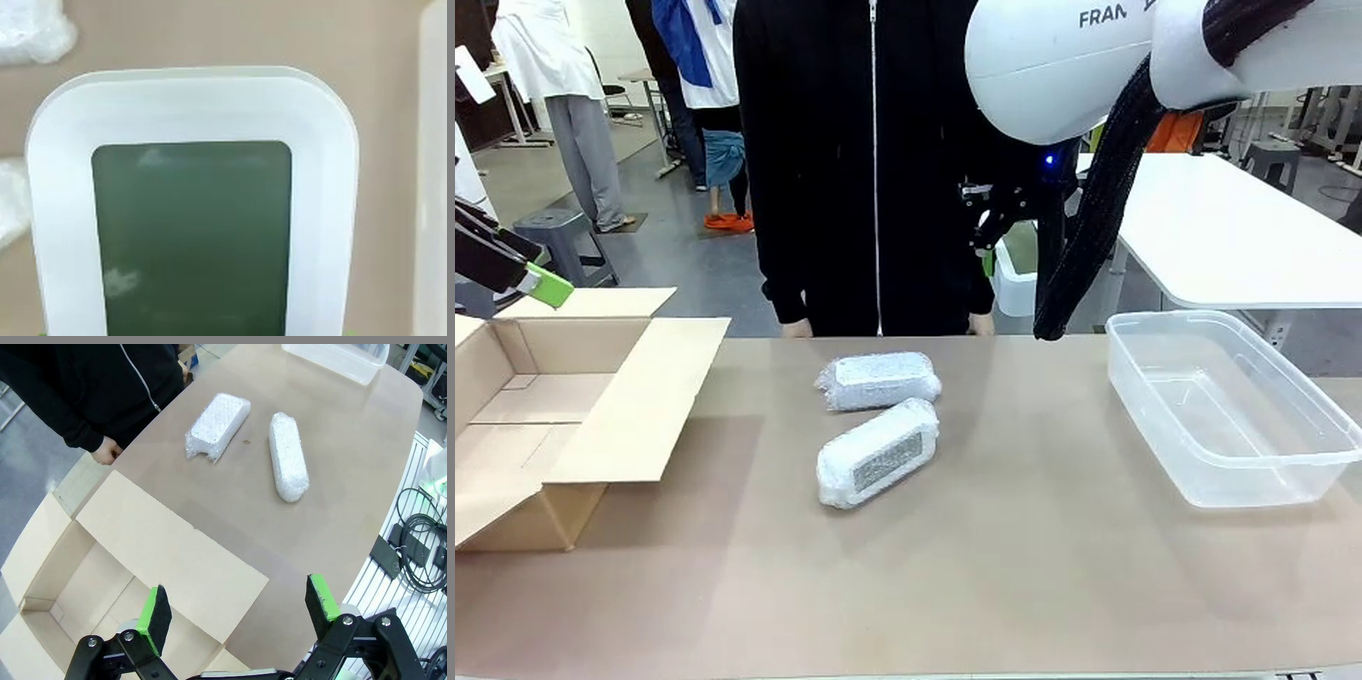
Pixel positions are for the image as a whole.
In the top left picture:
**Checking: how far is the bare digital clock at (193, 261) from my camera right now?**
10.7 centimetres

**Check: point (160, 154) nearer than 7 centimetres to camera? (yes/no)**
no

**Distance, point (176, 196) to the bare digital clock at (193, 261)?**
1.3 centimetres

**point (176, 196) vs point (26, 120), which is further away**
point (26, 120)

